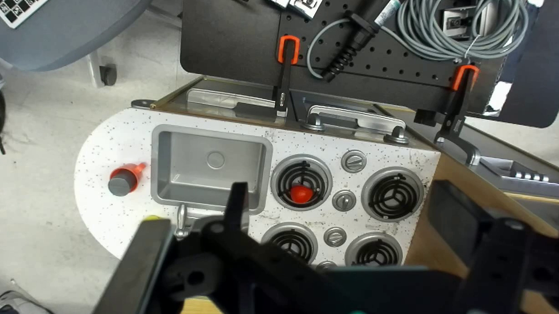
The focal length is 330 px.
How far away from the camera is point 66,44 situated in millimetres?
733

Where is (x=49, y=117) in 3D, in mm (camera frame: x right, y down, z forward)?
(-845, -144, 1241)

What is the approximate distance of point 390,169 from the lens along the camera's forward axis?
703mm

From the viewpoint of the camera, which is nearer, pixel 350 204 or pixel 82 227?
pixel 350 204

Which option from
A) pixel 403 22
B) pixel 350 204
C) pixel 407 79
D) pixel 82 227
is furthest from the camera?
pixel 82 227

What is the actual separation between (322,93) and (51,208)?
1358 mm

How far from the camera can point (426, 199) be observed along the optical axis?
0.72m

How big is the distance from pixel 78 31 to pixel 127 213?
0.41 metres

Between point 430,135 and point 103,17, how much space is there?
765mm

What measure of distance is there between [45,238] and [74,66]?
0.76 metres

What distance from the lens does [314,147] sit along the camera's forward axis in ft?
2.25

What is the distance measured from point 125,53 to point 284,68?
91.1 cm

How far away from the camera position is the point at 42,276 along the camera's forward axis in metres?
1.51

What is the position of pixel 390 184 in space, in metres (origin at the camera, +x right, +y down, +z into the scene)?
(0.236, 0.059, 0.709)

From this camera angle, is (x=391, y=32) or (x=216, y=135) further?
(x=216, y=135)

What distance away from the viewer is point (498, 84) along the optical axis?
51.5 centimetres

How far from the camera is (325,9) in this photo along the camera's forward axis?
1.491ft

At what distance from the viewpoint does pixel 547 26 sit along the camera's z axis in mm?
485

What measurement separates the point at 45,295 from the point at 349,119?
1.61 metres

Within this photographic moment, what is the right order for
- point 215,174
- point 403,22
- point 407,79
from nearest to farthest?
point 403,22
point 407,79
point 215,174

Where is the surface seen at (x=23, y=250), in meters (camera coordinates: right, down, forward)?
(-1.099, 0.402, 1.454)

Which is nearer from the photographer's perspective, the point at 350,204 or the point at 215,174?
the point at 350,204

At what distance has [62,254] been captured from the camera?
1.47 meters
